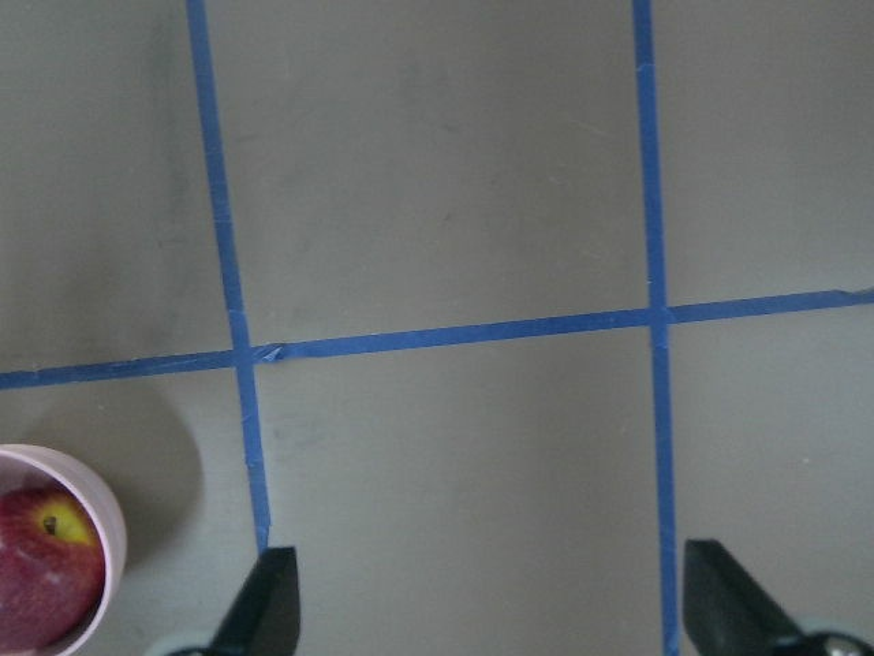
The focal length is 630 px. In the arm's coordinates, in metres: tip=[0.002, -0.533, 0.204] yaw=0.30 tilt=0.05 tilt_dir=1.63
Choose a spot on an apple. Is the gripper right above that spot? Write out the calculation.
Apple: at (52, 566)
Spot straight below the gripper: (460, 412)
Error right in the picture ≈ -0.202 m
Error up in the picture ≈ -0.060 m
Picture right, in the arm's axes = (cos(yaw), sin(yaw)) = (cos(0.30), sin(0.30)) = (0.955, 0.296)
Picture up, in the arm's axes = (-sin(yaw), cos(yaw)) = (-0.296, 0.955)
Move = error right · picture right + error up · picture up = -0.202 · (0.955, 0.296) + (-0.060) · (-0.296, 0.955) = (-0.175, -0.117) m
Target = tip + move = (0.002, -0.533) + (-0.175, -0.117) = (-0.173, -0.650) m
Length of the move = √((-0.175)² + (-0.117)²) = 0.211 m
Lined up (within 0.02 m)? 0.211 ≥ 0.02, so no
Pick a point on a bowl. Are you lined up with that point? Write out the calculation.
Bowl: at (47, 461)
Spot straight below the gripper: (460, 412)
Error right in the picture ≈ -0.207 m
Error up in the picture ≈ -0.010 m
Picture right, in the arm's axes = (cos(yaw), sin(yaw)) = (cos(0.30), sin(0.30)) = (0.955, 0.296)
Picture up, in the arm's axes = (-sin(yaw), cos(yaw)) = (-0.296, 0.955)
Move = error right · picture right + error up · picture up = -0.207 · (0.955, 0.296) + (-0.010) · (-0.296, 0.955) = (-0.195, -0.071) m
Target = tip + move = (0.002, -0.533) + (-0.195, -0.071) = (-0.193, -0.604) m
Length of the move = √((-0.195)² + (-0.071)²) = 0.208 m
Lined up (within 0.02 m)? 0.208 ≥ 0.02, so no
